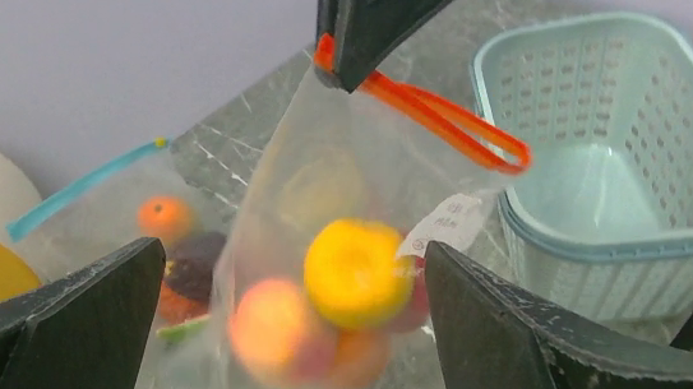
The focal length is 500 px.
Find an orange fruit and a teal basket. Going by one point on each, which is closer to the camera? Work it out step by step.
Orange fruit: at (357, 282), depth ~ 32.1 cm
Teal basket: at (613, 218), depth ~ 54.5 cm
Depths: 32.1 < 54.5
Closer: orange fruit
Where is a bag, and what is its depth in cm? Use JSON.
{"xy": [295, 272], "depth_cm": 34.8}
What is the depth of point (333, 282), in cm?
32.5
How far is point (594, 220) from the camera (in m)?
0.549
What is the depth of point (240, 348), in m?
0.347
